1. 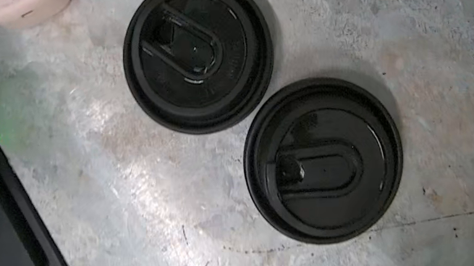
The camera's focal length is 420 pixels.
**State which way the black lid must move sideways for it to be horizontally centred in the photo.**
Left

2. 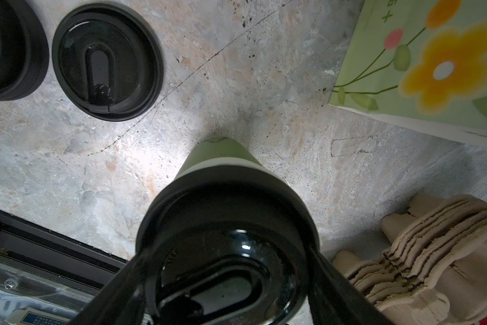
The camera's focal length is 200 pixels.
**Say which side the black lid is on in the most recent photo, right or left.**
Left

